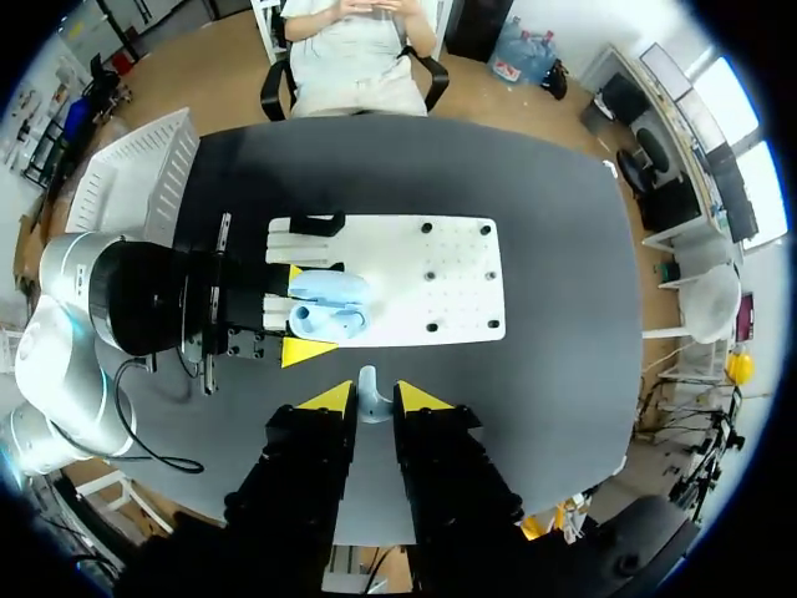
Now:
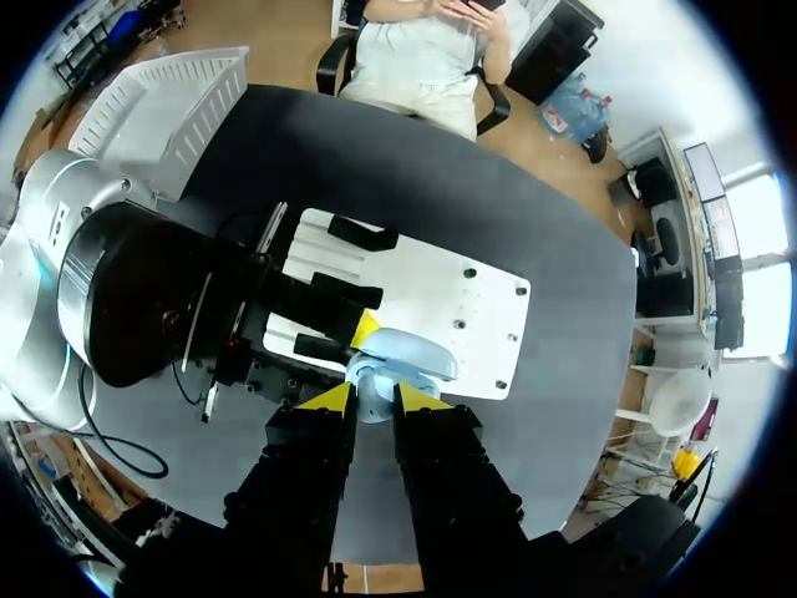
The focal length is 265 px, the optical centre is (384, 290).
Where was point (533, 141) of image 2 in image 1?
[493, 97]
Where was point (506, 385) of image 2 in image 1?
[499, 323]
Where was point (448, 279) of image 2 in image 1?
[408, 239]
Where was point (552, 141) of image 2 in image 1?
[511, 91]
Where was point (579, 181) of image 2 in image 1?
[549, 120]
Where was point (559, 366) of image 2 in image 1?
[555, 294]
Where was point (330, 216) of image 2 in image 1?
[289, 219]
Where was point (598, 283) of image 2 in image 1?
[574, 203]
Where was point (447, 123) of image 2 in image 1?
[393, 108]
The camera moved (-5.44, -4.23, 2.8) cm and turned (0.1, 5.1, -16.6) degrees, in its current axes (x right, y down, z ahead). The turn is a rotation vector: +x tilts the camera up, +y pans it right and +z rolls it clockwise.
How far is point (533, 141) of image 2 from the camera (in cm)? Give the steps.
In image 1: (493, 97)
Lens distortion: too large to triangulate
Estimated depth ≈ 133.3 cm
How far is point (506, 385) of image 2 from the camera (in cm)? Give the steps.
In image 1: (499, 323)
Lens distortion: too large to triangulate
Estimated depth ≈ 28.7 cm
